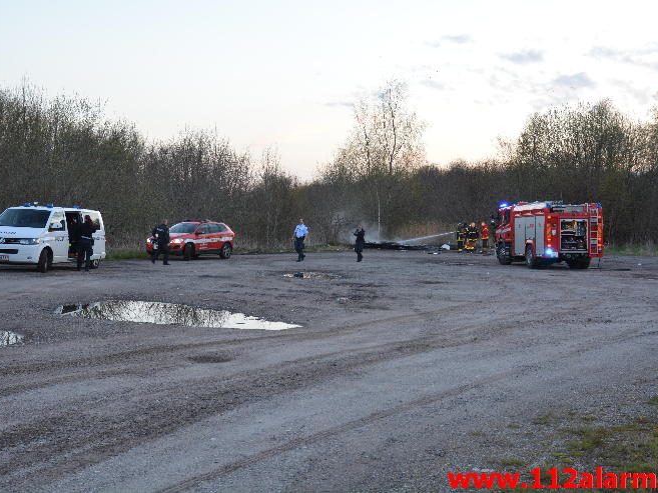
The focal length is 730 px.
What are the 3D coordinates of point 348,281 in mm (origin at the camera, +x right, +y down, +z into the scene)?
(559, 1029, 21545)

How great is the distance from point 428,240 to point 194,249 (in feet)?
85.8

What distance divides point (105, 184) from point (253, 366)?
27.1m

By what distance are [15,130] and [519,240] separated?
23481 millimetres

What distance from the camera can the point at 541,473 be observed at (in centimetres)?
503

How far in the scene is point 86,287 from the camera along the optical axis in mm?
18220

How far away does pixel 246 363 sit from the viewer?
29.7 ft

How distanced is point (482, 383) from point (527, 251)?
22.8 m

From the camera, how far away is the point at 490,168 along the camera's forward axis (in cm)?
6196

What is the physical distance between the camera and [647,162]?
2072 inches

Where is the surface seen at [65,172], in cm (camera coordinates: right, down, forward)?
(-1173, -330, 3272)

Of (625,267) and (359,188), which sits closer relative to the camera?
(625,267)

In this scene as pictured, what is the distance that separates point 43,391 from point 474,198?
5558cm

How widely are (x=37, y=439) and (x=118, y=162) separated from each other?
32.2 metres

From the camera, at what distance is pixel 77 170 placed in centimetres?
3312

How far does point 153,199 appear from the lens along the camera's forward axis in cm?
3687

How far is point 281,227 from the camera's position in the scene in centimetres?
4713

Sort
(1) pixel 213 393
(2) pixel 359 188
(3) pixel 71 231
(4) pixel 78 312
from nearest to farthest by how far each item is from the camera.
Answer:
(1) pixel 213 393
(4) pixel 78 312
(3) pixel 71 231
(2) pixel 359 188

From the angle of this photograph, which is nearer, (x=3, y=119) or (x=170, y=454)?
(x=170, y=454)

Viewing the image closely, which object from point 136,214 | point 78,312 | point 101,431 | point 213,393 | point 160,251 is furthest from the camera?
point 136,214

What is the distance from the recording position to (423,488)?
4.72 meters

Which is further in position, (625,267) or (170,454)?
(625,267)

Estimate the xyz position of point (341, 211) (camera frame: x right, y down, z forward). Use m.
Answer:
(0.87, -2.53, 53.00)
